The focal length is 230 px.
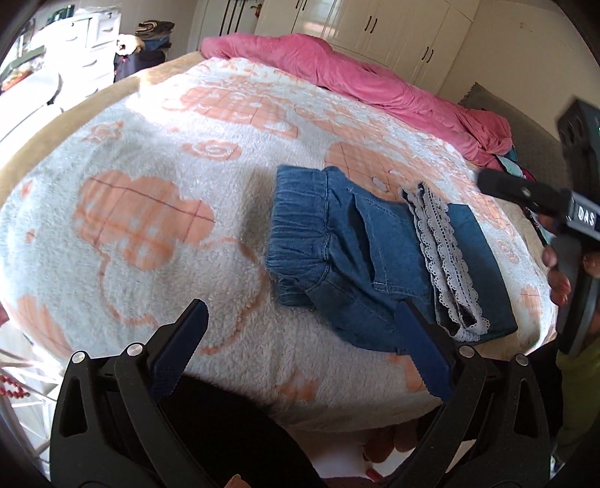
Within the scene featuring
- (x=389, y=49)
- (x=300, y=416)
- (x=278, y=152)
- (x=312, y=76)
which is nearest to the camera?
(x=300, y=416)

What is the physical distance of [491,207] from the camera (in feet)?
1.517

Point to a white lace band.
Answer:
(443,258)

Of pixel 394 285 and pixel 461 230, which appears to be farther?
pixel 461 230

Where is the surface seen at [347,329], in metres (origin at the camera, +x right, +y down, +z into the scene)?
(0.032, 0.060, 0.144)

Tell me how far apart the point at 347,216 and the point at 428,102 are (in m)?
1.016

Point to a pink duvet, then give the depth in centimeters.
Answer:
(356, 75), 69.6 centimeters

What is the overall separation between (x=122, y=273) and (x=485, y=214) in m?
0.661

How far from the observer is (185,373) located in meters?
0.115

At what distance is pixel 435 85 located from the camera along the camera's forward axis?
2108 millimetres

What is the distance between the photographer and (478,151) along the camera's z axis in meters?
0.857

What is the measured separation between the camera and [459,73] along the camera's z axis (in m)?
1.781

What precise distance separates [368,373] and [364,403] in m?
0.026

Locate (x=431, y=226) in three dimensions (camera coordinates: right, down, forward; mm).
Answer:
(153, -14, 238)

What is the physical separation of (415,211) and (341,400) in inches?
8.64

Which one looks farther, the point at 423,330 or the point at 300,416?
the point at 300,416

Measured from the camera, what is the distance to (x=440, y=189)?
1.334ft

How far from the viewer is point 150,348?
0.208 feet

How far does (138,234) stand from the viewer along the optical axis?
0.489 feet
